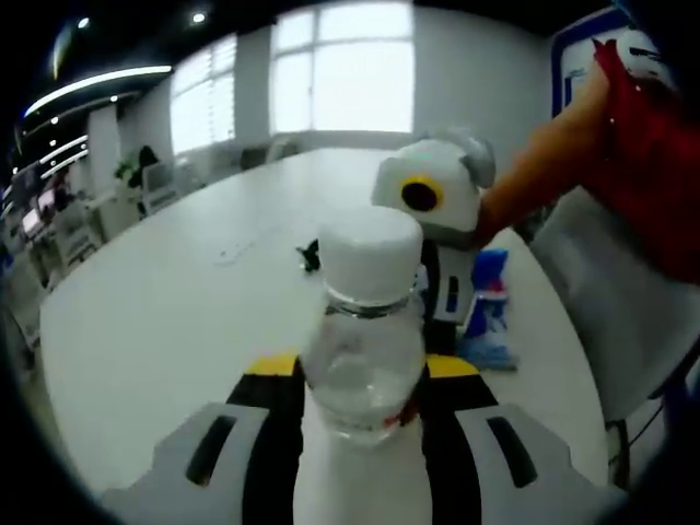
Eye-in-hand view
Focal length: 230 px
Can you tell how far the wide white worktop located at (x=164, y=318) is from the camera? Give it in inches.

9 in.

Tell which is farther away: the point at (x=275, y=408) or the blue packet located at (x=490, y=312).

It would be the blue packet located at (x=490, y=312).

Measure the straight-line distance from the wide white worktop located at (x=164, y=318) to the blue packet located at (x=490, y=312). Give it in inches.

Estimated: 18 in.

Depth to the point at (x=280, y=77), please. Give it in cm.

Looks like 215 cm.

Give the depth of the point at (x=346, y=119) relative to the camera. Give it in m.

Maybe 2.32 m.

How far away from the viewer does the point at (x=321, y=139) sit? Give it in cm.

Maybe 250 cm.

